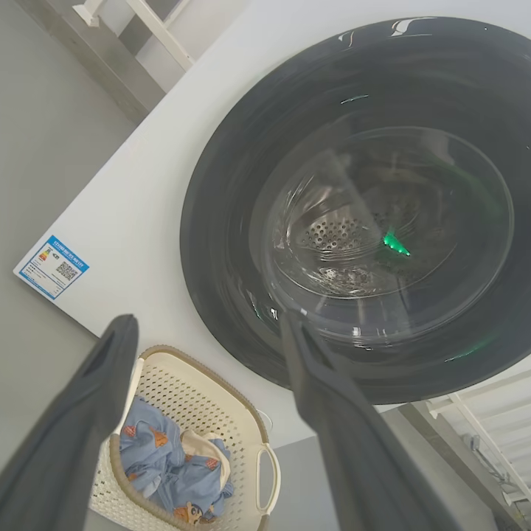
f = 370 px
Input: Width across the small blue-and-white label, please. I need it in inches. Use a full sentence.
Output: The physical width of the small blue-and-white label comes out to 2.6 in.
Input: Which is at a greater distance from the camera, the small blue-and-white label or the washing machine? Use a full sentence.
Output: Of the small blue-and-white label and the washing machine, the camera is farther from the small blue-and-white label.
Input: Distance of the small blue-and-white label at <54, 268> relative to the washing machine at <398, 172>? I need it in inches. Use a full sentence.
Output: From the washing machine at <398, 172> to the small blue-and-white label at <54, 268> it is 18.6 in.
